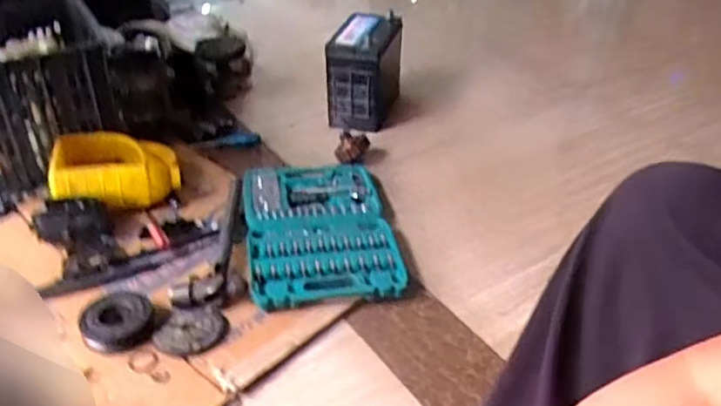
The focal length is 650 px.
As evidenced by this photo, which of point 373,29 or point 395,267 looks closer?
point 395,267

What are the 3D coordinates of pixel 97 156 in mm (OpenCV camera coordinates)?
(-519, -92, 1284)

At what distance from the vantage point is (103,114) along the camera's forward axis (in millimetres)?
1301

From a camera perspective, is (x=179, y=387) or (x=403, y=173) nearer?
(x=179, y=387)

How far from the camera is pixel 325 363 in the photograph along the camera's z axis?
941mm

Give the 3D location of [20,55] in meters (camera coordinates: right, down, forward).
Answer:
(-0.632, -0.274, 1.212)

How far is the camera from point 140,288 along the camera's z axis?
1.064 m

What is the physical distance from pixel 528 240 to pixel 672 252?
34.44 inches

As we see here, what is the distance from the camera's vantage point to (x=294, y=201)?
122.3 centimetres

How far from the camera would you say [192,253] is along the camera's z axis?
1127mm

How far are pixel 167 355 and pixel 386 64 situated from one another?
76.8cm

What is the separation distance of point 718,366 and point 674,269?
3.28 inches

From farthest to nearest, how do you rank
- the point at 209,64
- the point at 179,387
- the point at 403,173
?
the point at 209,64 → the point at 403,173 → the point at 179,387

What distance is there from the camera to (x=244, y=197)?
1.237 meters

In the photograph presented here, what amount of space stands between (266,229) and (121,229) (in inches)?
10.63

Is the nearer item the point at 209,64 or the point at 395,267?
the point at 395,267

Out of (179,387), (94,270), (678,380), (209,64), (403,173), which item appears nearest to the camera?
(678,380)

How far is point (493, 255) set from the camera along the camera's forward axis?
3.940 ft

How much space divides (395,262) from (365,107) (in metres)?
0.485

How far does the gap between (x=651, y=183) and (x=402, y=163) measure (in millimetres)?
996

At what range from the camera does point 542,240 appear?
4.099ft

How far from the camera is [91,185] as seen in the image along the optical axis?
1.130m

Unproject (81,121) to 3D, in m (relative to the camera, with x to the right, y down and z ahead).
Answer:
(-0.548, -0.160, 1.281)
